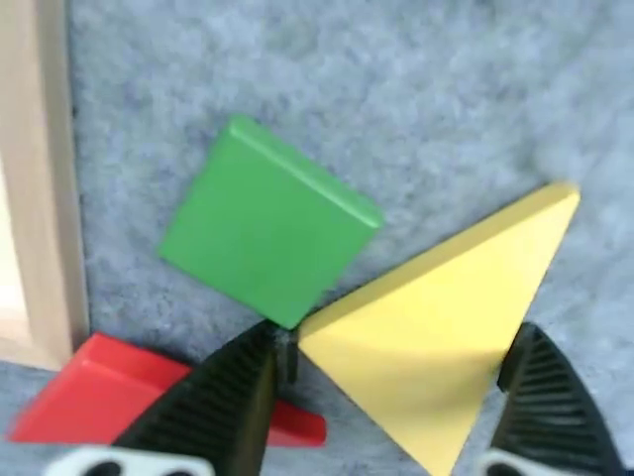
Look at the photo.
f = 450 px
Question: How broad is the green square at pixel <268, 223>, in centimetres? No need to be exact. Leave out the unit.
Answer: 3

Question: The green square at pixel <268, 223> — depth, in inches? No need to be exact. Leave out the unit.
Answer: 3

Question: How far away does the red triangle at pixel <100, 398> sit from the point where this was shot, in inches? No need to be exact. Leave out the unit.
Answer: 4

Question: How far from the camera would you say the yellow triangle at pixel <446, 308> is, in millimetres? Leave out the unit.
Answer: 98

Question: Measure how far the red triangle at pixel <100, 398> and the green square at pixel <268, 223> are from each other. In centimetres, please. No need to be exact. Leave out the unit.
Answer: 6

